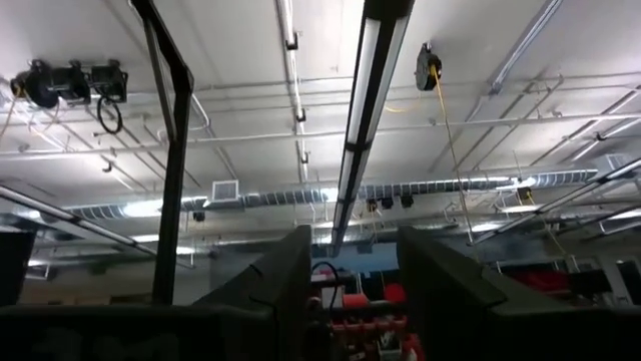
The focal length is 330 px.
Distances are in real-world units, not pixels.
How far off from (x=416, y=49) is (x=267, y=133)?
5.500ft

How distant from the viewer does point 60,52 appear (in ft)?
7.694

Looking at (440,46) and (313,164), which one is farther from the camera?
(313,164)

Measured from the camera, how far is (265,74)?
2595mm

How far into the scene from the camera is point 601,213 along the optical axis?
16.570ft

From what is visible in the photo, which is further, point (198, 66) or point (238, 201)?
point (238, 201)

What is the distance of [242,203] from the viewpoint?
173.08 inches

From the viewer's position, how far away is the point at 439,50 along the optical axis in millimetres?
2448

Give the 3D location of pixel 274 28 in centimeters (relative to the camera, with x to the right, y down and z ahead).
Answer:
(-32.2, -104.1, 219.1)

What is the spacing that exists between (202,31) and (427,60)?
161.9 centimetres

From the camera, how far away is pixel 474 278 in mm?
68

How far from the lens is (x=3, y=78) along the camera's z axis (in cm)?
255.1

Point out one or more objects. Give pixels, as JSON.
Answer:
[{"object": "ceiling", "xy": [433, 152]}]

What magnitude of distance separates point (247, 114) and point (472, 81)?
2.038m

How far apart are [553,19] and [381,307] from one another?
229.9 centimetres

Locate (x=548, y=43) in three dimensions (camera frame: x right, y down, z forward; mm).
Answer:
(1694, -1038, 2405)

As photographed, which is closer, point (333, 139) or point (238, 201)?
point (333, 139)

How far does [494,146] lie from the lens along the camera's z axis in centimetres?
379.6
